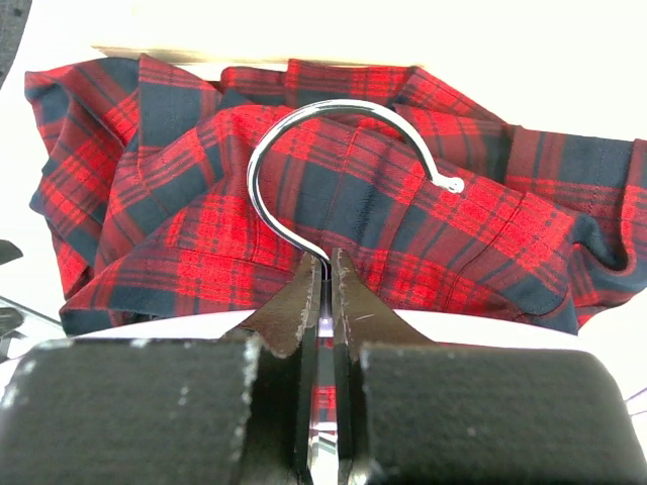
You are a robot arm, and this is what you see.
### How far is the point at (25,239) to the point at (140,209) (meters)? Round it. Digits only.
0.20

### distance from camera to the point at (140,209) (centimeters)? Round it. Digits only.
27

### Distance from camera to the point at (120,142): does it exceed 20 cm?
yes

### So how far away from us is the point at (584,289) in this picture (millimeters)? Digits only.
245

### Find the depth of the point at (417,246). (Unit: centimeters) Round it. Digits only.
25

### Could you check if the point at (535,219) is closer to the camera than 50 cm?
yes

